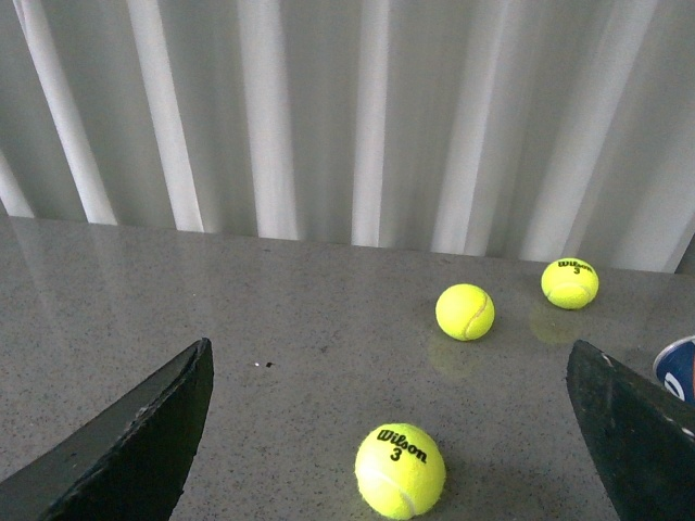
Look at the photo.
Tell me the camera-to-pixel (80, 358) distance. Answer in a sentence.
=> The camera is separated from pixel (80, 358) by 46.4 cm.
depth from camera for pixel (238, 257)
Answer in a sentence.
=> Seen from the camera, pixel (238, 257) lies at a depth of 66.2 cm.
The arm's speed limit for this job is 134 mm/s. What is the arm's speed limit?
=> The arm's speed limit is 134 mm/s.
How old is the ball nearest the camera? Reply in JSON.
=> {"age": null, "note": "can't tell from the photo"}
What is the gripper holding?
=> The gripper isn't holding anything.
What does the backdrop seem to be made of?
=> Pleated fabric, like a curtain
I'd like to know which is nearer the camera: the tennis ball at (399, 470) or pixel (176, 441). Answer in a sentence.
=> Between the tennis ball at (399, 470) and pixel (176, 441), the one more in the foreground is pixel (176, 441).
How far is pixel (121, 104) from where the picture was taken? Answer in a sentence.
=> Pixel (121, 104) is at a depth of 63.9 cm.
